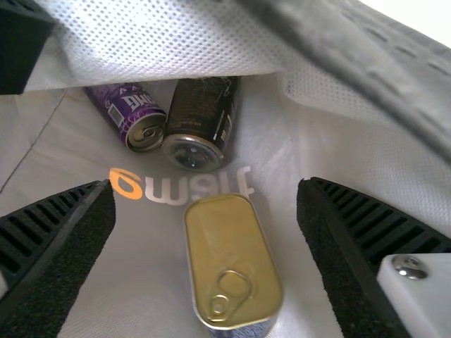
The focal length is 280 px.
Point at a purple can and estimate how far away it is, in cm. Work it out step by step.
Position in the image: (127, 105)
Edge pixels: (115, 122), (149, 96)
Span in pixels = √((149 - 115)² + (122 - 96)²) = 43 px
Real span ≈ 4.3 cm
Distance = focal length × real span / span in pixels = 280 × 4.3 / 43 = 28.0 cm
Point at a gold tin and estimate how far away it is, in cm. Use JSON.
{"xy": [224, 246], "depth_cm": 20.1}
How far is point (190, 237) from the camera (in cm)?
20.7
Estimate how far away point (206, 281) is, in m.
0.187
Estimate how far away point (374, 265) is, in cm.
7.0
